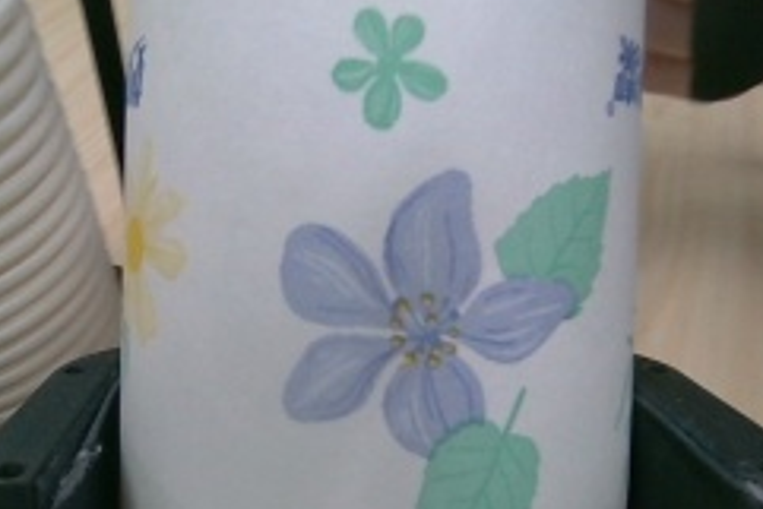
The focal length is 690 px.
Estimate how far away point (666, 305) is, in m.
0.22
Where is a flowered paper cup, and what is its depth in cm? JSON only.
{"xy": [387, 115], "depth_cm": 5.0}
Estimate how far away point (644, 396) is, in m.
0.07
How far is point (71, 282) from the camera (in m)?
0.15
